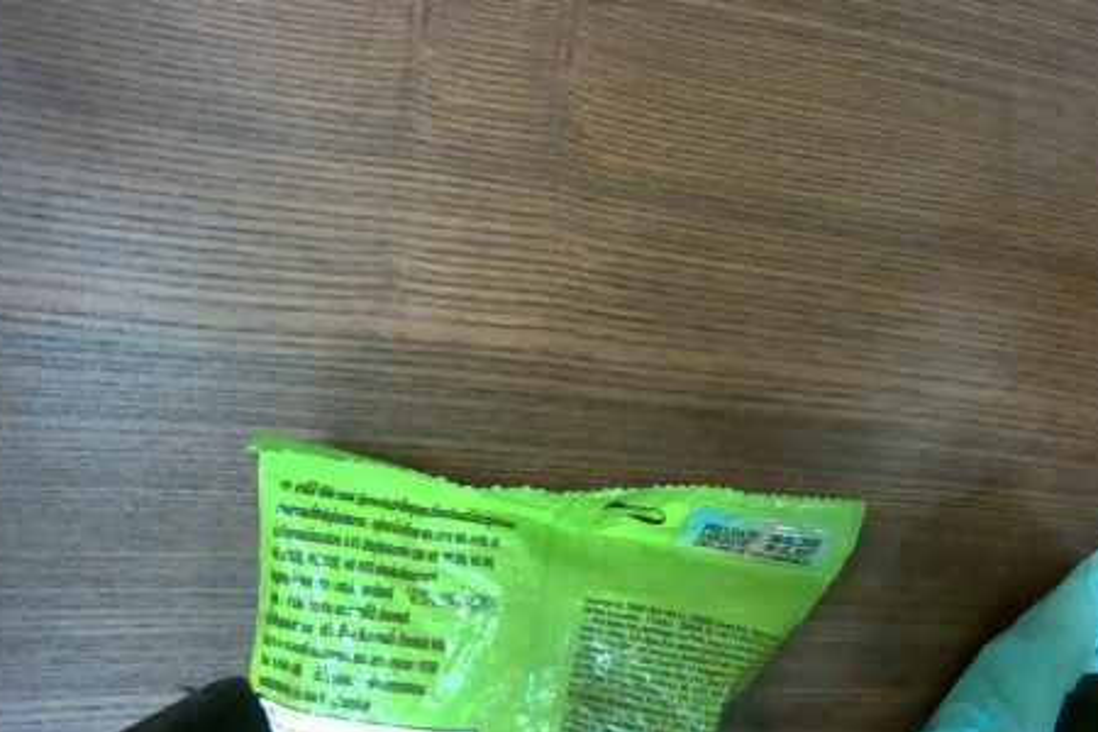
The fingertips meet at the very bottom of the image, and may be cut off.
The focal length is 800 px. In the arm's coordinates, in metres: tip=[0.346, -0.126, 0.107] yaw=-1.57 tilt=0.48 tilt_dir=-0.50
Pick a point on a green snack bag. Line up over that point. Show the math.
Green snack bag: pixel (516, 635)
Spot straight below the gripper: (567, 571)
Error right in the picture ~ -0.012 m
Error up in the picture ~ -0.015 m
Picture right, in the arm's axes = (cos(yaw), sin(yaw)) = (cos(-1.57), sin(-1.57)) = (0.001, -1.000)
Picture up, in the arm's axes = (-sin(yaw), cos(yaw)) = (1.000, 0.001)
Move = error right * picture right + error up * picture up = -0.012 * (0.001, -1.000) + (-0.015) * (1.000, 0.001) = (-0.015, 0.012) m
New position = tip + move = (0.346, -0.126) + (-0.015, 0.012) = (0.331, -0.114) m
Length of the move = sqrt((-0.015)**2 + 0.012**2) = 0.019 m
Lined up already (within 0.02 m)? 0.019 < 0.02, so yes
